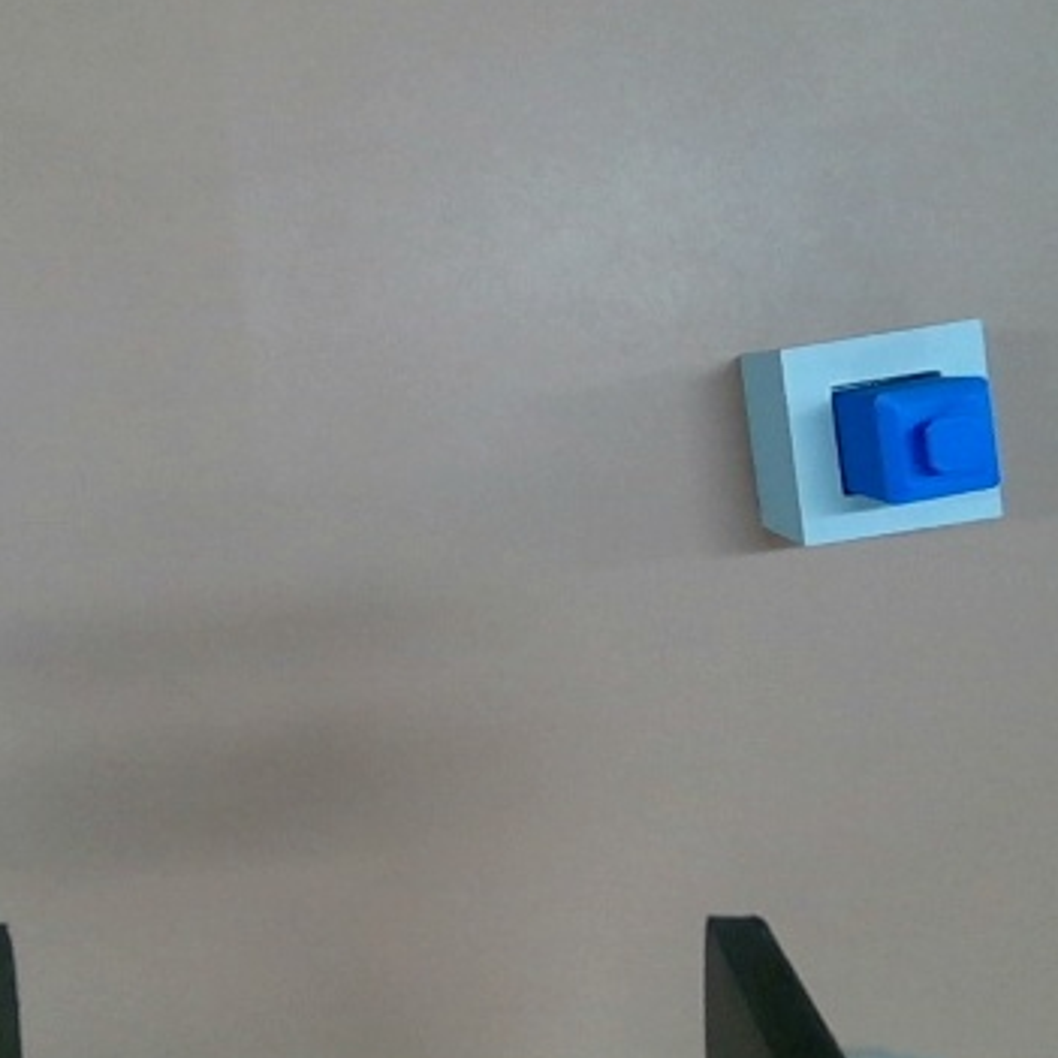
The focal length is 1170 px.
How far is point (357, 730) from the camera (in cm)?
62.3
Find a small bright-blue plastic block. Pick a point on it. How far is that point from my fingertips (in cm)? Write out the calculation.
Where the fingertips would meet: at (371, 913), depth ≈ 15.5 cm
Small bright-blue plastic block: at (917, 435), depth ≈ 46.0 cm
Forward = object depth - fingertip depth = 46.0 - 15.5 = 30.5 cm
Right of the fingertips ≈ 19.8 cm
Down from the fingertips ≈ -8.5 cm
Total distance = sqrt(forward^2 + right^2 + down^2) = sqrt(30.5^2 + 19.8^2 + (-8.5)^2) = 37.3 cm
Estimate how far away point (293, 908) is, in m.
0.635
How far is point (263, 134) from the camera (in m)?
0.588
